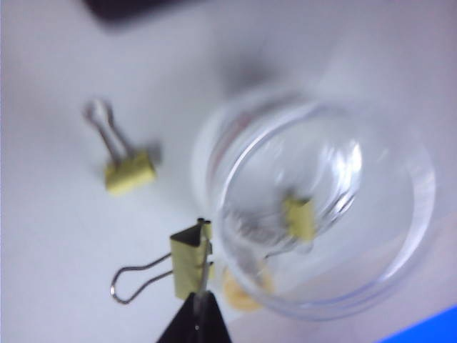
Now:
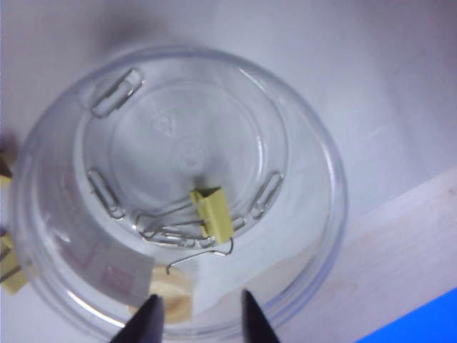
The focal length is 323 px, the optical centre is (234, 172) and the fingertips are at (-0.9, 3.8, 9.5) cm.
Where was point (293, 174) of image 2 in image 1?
[357, 197]
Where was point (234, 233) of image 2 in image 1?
[314, 234]
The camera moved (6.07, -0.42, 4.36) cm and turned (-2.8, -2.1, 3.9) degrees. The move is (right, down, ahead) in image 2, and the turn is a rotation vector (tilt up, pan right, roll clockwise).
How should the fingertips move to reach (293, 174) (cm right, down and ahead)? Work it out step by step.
In image 1: (357, 197)
Lens distortion: small
With the camera's turn undone = (357, 197) rotated by (2.8, 2.1, -3.9) degrees = (371, 173)
Parallax in x = 371 - 293 = 78 px
Pixels from centre = 371 - 234 = 137 px
Depth = (focal length · move right - pixels from centre · move ahead) / parallax = (323 · 6.07 - 137 · 4.36) / 78 = (1960.61 - 597.32) / 78 = 1363.29 / 78 = 17.5 cm
Right of the camera = (x - centre x) · depth / focal length = (293 - 234) · 17.5 / 323 = 3.2 cm
Down from the camera = (y - centre y) · depth / focal length = (174 - 172) · 17.5 / 323 = 0.1 cm
From the fingertips = (right, down, depth) - fingertips = (3.2, 0.1, 17.5) - (-0.9, 3.8, 9.5) = (4.1, -3.7, 8.0) cm
Between the fingers? no
